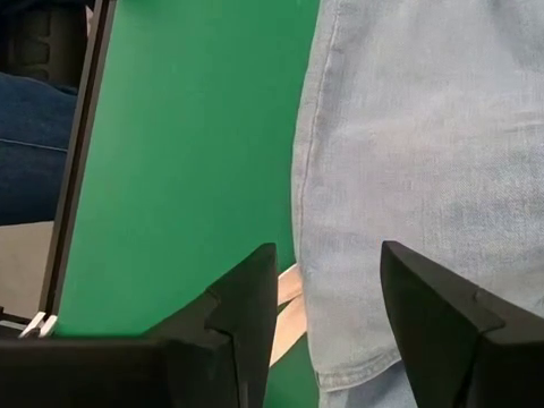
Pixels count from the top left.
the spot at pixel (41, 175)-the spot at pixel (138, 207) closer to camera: the spot at pixel (138, 207)
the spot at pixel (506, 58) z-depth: 262 mm
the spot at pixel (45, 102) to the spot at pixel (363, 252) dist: 396 mm
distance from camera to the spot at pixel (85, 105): 319 mm
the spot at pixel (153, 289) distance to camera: 305 mm
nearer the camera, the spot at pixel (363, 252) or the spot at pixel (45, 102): the spot at pixel (363, 252)
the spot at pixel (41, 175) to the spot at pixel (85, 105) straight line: 160 mm
